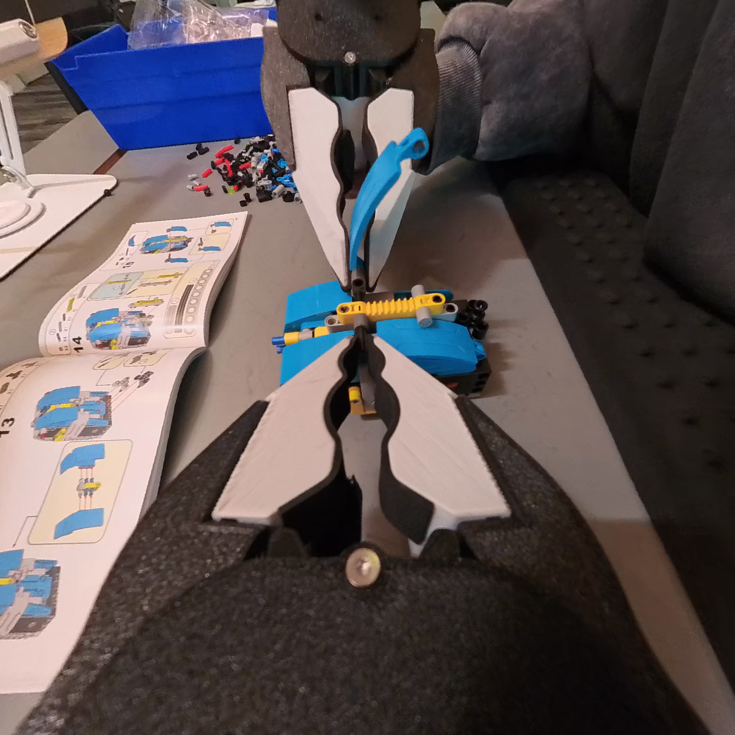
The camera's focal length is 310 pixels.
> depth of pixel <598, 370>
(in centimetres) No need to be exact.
19 cm
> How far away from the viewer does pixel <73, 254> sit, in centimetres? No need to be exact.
32 cm
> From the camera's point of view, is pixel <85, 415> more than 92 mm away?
Yep
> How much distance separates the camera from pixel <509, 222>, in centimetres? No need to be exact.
30 cm
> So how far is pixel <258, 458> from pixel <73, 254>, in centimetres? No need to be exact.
39 cm
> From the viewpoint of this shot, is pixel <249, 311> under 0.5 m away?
Yep
